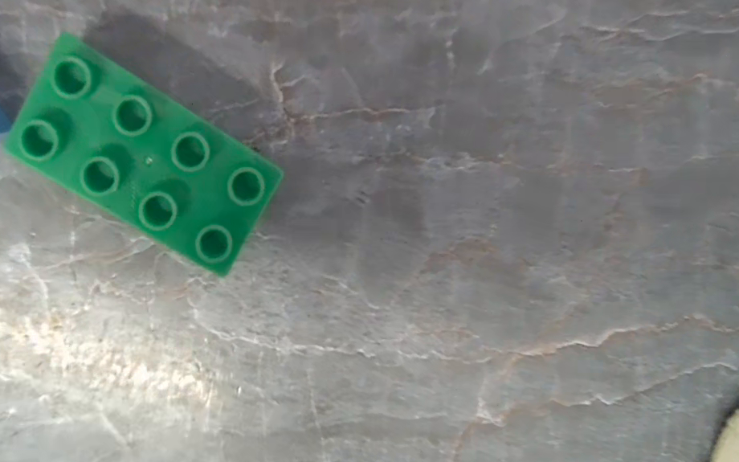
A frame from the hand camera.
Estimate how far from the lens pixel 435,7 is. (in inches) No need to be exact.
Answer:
6 in.
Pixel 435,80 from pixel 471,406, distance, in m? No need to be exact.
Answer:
0.10 m.
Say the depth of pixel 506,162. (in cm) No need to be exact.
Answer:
18 cm.
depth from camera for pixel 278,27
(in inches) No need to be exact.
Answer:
6 in.
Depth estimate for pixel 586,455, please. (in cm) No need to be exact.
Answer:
21 cm.
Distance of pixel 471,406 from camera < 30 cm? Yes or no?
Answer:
Yes.
